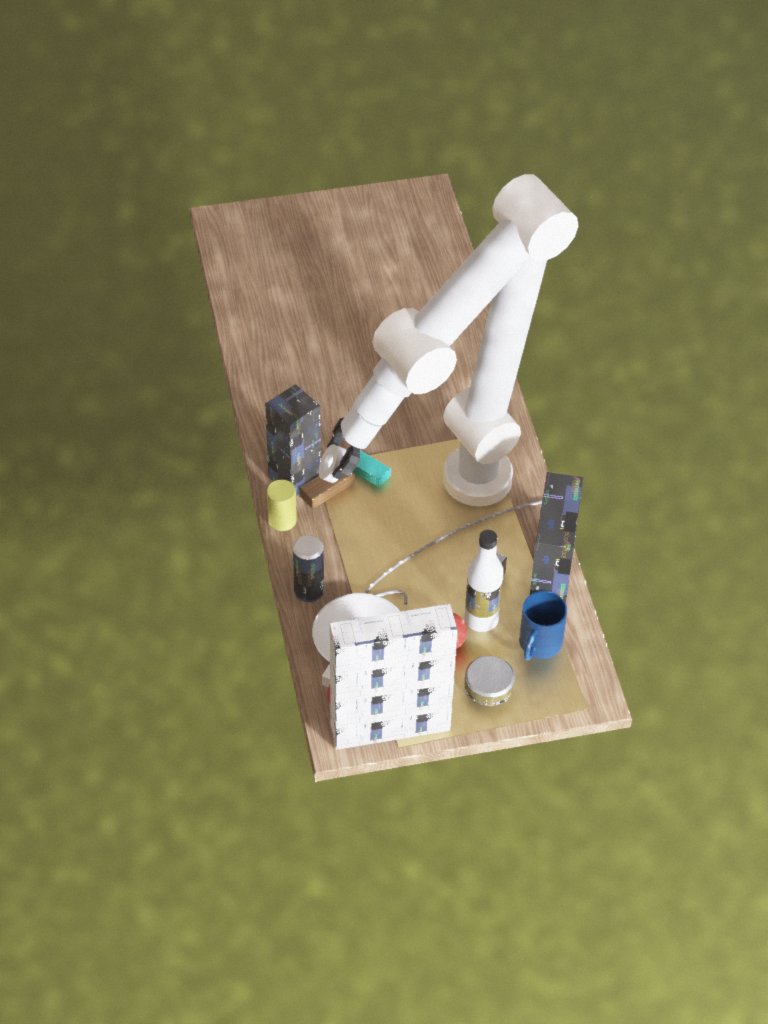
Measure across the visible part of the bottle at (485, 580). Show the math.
Physical size ≈ 5.8 cm
Endpoints: (467, 579), (501, 582)
Apparent size = sqrt((501 - 467)^2 + (582 - 579)^2) = 34 px
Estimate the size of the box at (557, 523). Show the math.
Physical size ≈ 20.3 cm
Endpoints: (548, 590), (564, 474)
Apparent size = sqrt((564 - 548)^2 + (590 - 474)^2) = 117 px
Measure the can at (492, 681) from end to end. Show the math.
Physical size ≈ 8.5 cm
Endpoints: (464, 681), (514, 681)
Apparent size = 514 - 464 = 50 px
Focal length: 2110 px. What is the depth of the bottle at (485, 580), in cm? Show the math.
Distance from the camera = focal length * physical size / apparent size = 2110 * 5.8 / 34 = 359.9 cm
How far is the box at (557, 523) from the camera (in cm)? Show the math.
Distance from the camera = focal length * physical size / apparent size = 2110 * 20.3 / 117 = 366.1 cm
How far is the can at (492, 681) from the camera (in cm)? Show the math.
Distance from the camera = focal length * physical size / apparent size = 2110 * 8.5 / 50 = 358.7 cm
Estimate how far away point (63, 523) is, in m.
4.93
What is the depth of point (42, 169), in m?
5.69
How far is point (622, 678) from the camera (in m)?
4.68
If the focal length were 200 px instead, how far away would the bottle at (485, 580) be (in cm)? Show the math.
Distance from the camera = focal length * physical size / apparent size = 200 * 5.8 / 34 = 34.1 cm
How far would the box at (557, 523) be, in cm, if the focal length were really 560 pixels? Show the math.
Distance from the camera = focal length * physical size / apparent size = 560 * 20.3 / 117 = 97.2 cm
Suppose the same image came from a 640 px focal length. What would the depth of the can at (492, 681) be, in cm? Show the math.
Distance from the camera = focal length * physical size / apparent size = 640 * 8.5 / 50 = 108.8 cm
